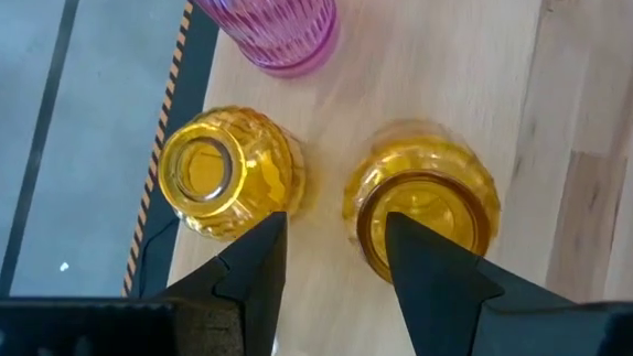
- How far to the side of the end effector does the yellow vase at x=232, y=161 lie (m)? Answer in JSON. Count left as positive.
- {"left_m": 0.039}
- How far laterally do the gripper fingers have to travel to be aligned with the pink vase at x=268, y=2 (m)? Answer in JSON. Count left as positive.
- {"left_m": 0.028}
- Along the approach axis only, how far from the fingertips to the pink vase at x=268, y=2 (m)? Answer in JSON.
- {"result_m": 0.076}
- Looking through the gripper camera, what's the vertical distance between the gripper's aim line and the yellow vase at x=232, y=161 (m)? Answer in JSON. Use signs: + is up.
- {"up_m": 0.011}
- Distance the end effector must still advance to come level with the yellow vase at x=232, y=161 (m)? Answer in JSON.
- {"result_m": 0.030}
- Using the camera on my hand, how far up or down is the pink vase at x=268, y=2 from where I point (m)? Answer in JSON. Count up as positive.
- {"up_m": 0.070}
